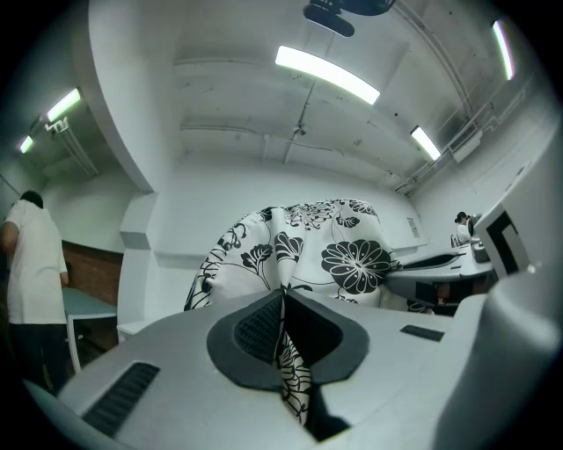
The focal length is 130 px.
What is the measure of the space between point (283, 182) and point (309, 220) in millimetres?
1865

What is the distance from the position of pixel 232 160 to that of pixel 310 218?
2092mm

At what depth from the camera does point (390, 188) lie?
287.2 cm

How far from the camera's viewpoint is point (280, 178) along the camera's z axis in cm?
194.4

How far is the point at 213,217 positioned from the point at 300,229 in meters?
1.57

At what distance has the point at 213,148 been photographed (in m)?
1.75

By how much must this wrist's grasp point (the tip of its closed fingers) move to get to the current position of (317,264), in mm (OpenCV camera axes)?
(30, -9, 33)

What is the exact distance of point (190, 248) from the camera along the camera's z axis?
50.85 inches

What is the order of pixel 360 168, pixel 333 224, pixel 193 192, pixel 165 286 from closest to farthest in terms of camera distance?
pixel 333 224, pixel 165 286, pixel 193 192, pixel 360 168

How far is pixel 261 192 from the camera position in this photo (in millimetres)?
1771

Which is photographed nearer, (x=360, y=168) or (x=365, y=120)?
(x=365, y=120)

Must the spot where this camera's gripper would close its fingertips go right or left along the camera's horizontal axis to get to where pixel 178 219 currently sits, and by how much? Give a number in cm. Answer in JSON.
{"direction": "left", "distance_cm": 126.1}

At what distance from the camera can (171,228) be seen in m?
1.29

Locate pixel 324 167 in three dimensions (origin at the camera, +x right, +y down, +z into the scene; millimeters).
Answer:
(760, -1071, 2286)

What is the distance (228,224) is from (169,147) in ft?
4.34

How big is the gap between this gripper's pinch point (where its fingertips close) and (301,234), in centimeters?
6.8

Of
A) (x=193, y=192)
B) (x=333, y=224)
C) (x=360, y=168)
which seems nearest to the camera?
(x=333, y=224)

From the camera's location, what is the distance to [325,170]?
7.597ft

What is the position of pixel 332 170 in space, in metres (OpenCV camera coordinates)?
(0.940, -1.060, 2.356)

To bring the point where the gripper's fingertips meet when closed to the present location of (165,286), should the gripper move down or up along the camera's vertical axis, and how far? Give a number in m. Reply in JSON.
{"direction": "down", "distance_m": 0.617}

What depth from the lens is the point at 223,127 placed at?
1.52 meters

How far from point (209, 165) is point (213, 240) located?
1134 mm

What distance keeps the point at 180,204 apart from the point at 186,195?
0.14 meters

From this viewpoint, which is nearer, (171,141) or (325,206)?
(325,206)

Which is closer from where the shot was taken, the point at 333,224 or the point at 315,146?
the point at 333,224

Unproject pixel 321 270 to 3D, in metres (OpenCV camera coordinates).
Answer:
(0.043, 0.050, 0.140)

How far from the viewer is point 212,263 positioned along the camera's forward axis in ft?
0.44
